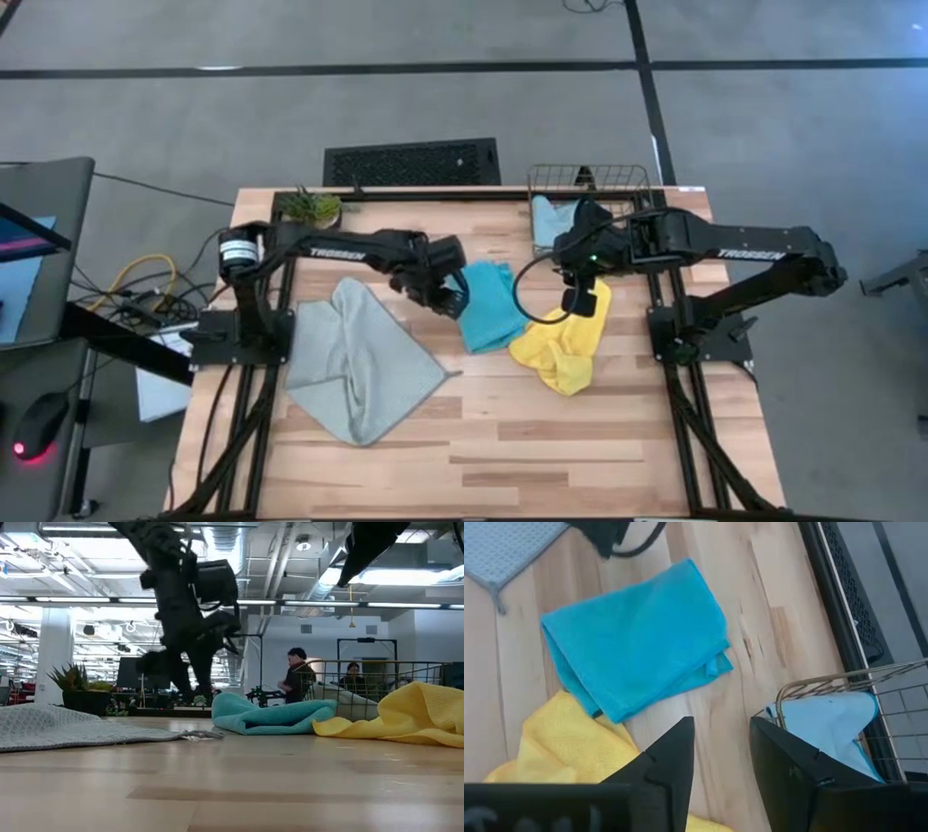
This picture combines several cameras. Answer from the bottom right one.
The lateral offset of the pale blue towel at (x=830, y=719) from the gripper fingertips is 14.1 cm to the right.
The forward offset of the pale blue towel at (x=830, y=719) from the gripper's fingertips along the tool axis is 18.1 cm.
